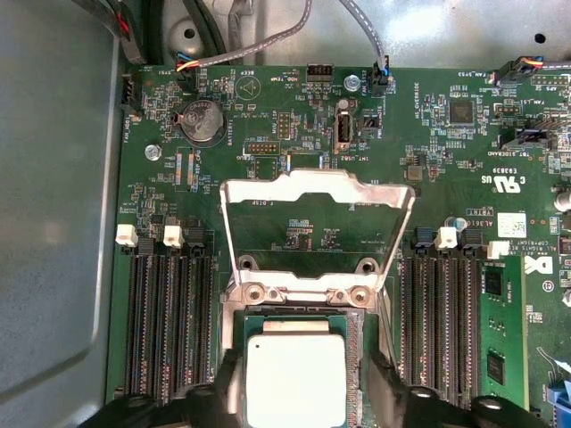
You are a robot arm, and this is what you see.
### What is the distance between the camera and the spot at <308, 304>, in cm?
About 15.5cm.

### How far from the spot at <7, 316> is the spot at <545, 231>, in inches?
About 8.4in.

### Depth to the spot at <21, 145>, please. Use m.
About 0.112m.

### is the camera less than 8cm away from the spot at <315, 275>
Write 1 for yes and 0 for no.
0

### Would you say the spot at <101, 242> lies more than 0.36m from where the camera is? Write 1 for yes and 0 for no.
0

